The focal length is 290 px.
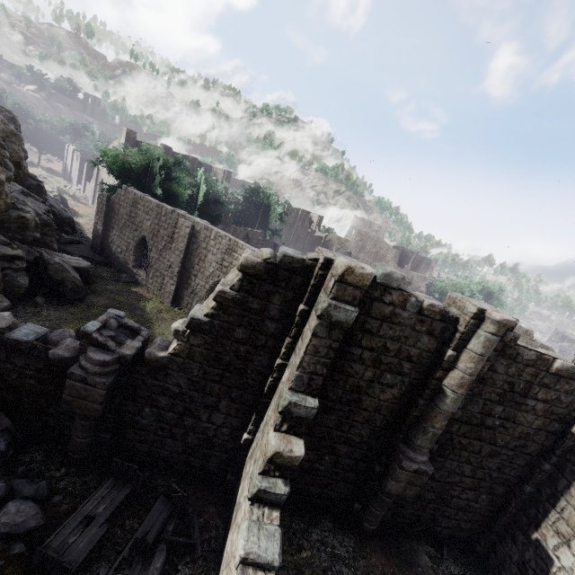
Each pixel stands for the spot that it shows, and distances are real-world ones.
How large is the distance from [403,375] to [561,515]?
6332mm

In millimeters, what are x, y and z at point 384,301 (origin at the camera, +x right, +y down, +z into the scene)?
(2575, 371, 7664)

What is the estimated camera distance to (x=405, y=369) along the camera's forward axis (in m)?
8.29

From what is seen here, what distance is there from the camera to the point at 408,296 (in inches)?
301

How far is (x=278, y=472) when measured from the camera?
22.2 feet

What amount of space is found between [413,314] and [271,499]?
18.8 ft

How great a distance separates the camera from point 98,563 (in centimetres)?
648

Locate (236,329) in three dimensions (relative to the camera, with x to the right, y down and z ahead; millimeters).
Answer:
(-1371, 1128, 7766)

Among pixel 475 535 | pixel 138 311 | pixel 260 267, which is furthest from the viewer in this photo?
pixel 138 311

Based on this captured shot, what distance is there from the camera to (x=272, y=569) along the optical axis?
5.66m

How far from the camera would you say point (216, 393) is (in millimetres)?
8336

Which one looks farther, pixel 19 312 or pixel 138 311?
pixel 138 311

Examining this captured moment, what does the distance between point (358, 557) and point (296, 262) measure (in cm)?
921

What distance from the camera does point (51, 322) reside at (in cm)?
1423

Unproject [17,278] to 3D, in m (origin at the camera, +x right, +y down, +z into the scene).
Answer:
(-13.82, -0.44, 14.72)

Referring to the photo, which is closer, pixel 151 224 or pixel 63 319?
pixel 63 319

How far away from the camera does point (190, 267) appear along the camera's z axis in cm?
2030

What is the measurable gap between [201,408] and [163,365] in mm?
1768

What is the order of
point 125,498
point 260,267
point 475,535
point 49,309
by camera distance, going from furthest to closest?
point 49,309 → point 475,535 → point 125,498 → point 260,267

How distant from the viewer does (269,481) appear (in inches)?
261

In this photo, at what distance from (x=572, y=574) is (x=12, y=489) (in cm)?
1478

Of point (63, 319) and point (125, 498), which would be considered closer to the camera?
point (125, 498)

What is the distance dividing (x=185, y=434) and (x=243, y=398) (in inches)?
86.2
